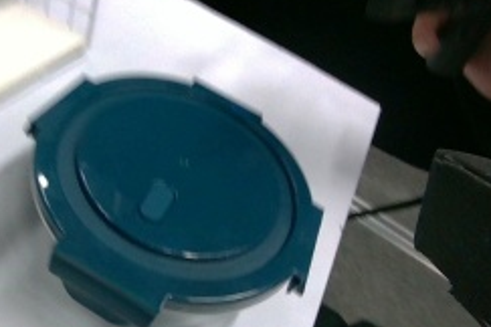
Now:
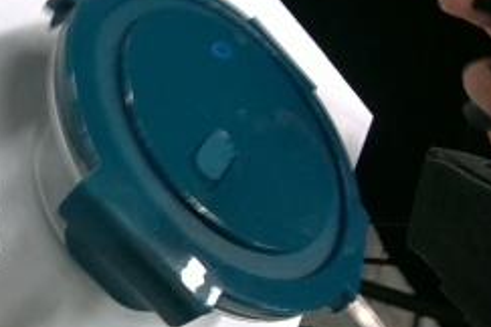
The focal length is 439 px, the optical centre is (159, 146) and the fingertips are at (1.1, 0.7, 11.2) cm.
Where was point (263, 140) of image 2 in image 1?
[206, 175]
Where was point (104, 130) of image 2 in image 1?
[67, 210]
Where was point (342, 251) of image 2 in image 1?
[291, 240]
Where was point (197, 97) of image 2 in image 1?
[142, 162]
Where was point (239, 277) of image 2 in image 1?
[193, 286]
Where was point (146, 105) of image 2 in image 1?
[98, 181]
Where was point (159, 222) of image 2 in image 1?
[115, 259]
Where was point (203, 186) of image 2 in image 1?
[150, 227]
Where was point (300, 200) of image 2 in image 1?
[245, 211]
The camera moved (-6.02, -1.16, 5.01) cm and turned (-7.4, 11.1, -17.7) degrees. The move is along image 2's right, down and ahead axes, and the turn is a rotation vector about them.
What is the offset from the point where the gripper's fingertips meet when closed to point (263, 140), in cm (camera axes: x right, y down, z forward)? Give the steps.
In image 1: (206, 175)
Lens distortion: small
Corrected for the turn = (206, 175) rotated by (7.4, -11.1, 17.7) degrees = (120, 119)
Disparity in x = 120 − 263 = -143 px
Pixels from centre = 120 − 159 = -39 px
Depth = (focal length × move right − pixels from centre × move ahead) ÷ disparity = (439 × (-6.02) − (-39) × 5.01) ÷ (-143) = (-2642.78 − (-195.39)) ÷ (-143) = -2447.39 ÷ (-143) = 17.1 cm
Right of the camera = (x − centre x) × depth ÷ focal length = (263 − 159) × 17.1 ÷ 439 = 4.1 cm
Down from the camera = (y − centre y) × depth ÷ focal length = (140 − 146) × 17.1 ÷ 439 = -0.2 cm
From the fingertips = (right, down, depth) − fingertips = (4.1, -0.2, 17.1) − (1.1, 0.7, 11.2) = (3.0, -0.9, 5.9) cm
Between the fingers? no
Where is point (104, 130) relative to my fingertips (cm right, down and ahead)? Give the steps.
In image 1: (67, 210)
Lens distortion: small
Corrected for the turn = (67, 210) rotated by (7.4, -11.1, 17.7) degrees = (-32, 110)
Disparity in x = -32 − 104 = -136 px
Pixels from centre = -32 − 159 = -191 px
Depth = (focal length × move right − pixels from centre × move ahead) ÷ disparity = (439 × (-6.02) − (-191) × 5.01) ÷ (-136) = (-2642.78 − (-956.91)) ÷ (-136) = -1685.87 ÷ (-136) = 12.4 cm
Right of the camera = (x − centre x) × depth ÷ focal length = (104 − 159) × 12.4 ÷ 439 = -1.6 cm
Down from the camera = (y − centre y) × depth ÷ focal length = (130 − 146) × 12.4 ÷ 439 = -0.5 cm
From the fingertips = (right, down, depth) − fingertips = (-1.6, -0.5, 12.4) − (1.1, 0.7, 11.2) = (-2.7, -1.2, 1.2) cm
Between the fingers? maybe
